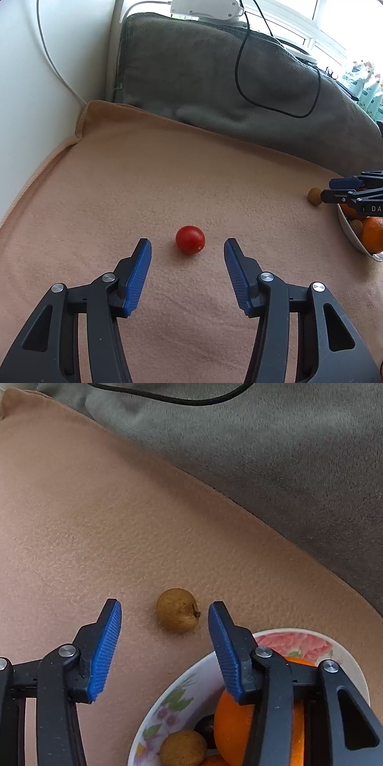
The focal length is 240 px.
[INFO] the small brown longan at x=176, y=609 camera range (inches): 5.6
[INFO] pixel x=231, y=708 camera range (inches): 3.7
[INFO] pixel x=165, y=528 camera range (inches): 7.3
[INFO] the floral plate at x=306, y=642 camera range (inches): 5.6
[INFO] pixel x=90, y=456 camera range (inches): 8.0
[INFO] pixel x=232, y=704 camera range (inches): 3.8
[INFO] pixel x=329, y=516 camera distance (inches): 5.2
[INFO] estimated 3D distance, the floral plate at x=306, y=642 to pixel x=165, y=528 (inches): 5.4
